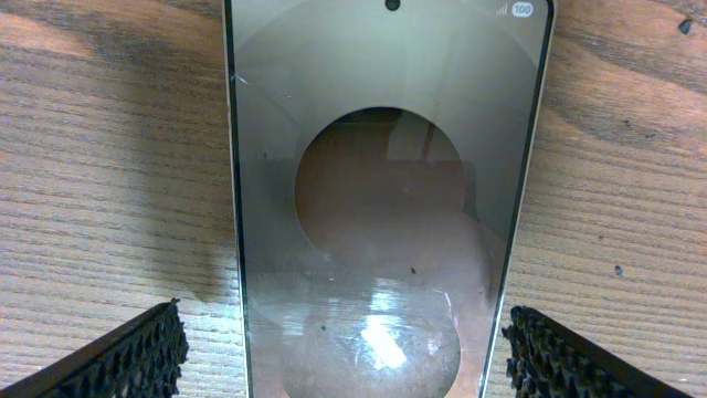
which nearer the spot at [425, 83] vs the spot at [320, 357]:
The spot at [425, 83].
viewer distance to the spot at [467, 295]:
10.5cm.
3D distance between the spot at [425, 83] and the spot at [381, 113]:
1.3cm.
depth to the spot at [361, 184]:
9.3cm.
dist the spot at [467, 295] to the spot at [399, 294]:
2.0cm.
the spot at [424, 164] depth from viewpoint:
9.2cm.
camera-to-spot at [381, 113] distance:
8.8cm.
